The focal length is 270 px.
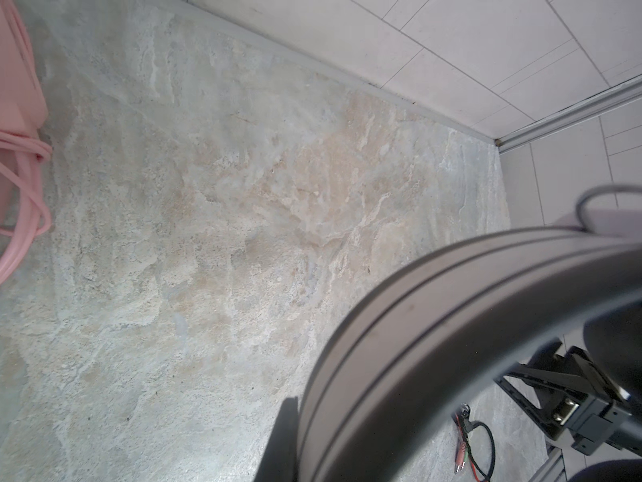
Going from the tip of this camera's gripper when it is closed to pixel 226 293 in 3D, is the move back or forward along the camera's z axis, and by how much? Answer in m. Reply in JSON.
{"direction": "forward", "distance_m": 0.179}

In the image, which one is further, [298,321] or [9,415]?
[298,321]

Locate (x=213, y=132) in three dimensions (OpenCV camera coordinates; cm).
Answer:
(-11.9, -11.0, 29.3)

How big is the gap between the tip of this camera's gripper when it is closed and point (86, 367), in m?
0.210

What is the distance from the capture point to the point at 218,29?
0.319m

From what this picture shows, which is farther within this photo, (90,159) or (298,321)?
(298,321)

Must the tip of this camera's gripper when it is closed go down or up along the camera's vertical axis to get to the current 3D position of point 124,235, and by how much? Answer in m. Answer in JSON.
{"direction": "up", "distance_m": 0.060}

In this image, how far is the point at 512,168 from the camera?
780 mm

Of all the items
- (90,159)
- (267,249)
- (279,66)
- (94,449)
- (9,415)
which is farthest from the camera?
(279,66)

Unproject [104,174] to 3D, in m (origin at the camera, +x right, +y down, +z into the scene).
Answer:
(-0.191, -0.054, 0.225)

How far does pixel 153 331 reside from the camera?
8.90 inches

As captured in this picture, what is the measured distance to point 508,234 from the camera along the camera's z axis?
0.078 m

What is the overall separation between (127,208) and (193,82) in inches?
5.82

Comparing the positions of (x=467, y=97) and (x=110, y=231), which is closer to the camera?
(x=110, y=231)

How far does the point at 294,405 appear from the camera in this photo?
0.274ft

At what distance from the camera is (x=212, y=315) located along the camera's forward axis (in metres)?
0.258

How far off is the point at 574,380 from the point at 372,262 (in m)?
0.237

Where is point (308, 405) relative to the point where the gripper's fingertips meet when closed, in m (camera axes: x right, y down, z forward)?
(0.005, -0.015, -0.021)

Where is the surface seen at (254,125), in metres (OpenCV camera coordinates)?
(-0.082, -0.129, 0.324)

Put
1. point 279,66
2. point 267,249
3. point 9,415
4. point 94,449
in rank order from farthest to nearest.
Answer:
point 279,66 → point 267,249 → point 94,449 → point 9,415

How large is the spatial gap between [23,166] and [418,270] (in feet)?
0.769

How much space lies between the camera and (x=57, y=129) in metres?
0.211

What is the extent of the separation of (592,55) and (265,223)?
0.643m

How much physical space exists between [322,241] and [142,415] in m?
0.252

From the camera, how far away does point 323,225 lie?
36.2 centimetres

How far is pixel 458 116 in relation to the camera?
2.127ft

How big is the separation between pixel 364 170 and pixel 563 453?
822mm
